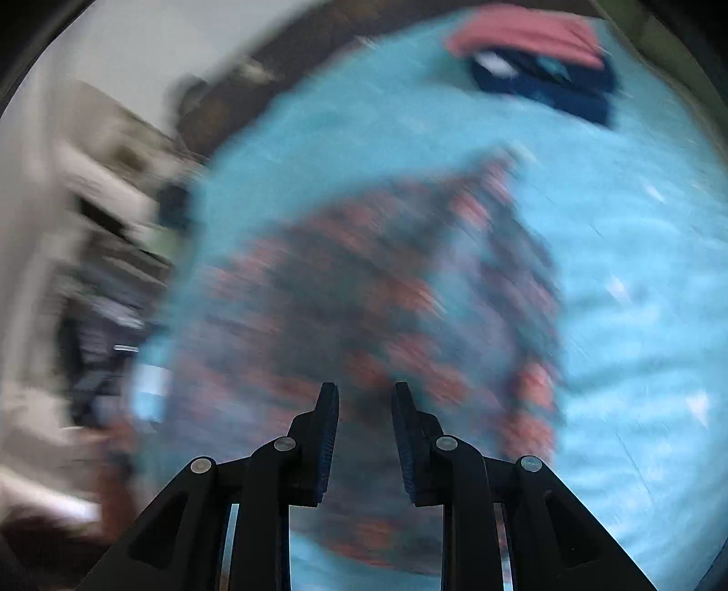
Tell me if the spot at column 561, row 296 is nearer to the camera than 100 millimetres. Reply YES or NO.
NO
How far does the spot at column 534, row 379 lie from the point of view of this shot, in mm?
roughly 124 millimetres
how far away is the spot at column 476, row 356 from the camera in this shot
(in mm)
roughly 143 millimetres
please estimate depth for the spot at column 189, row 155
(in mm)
roughly 1050 millimetres
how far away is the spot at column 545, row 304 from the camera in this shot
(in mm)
roughly 136 millimetres
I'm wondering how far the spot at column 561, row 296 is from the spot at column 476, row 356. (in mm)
roughly 63 millimetres
